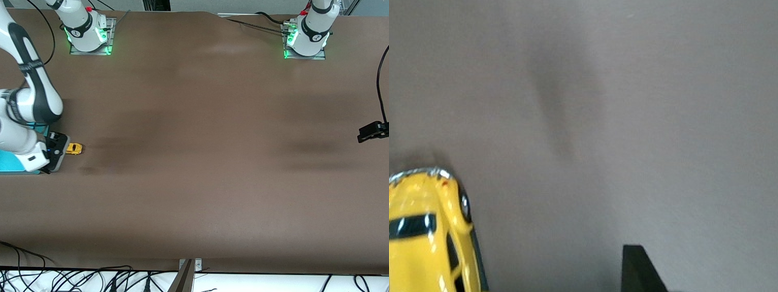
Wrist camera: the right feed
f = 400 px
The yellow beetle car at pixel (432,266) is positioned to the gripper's left.
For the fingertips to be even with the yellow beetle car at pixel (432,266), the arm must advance 2.5 cm.
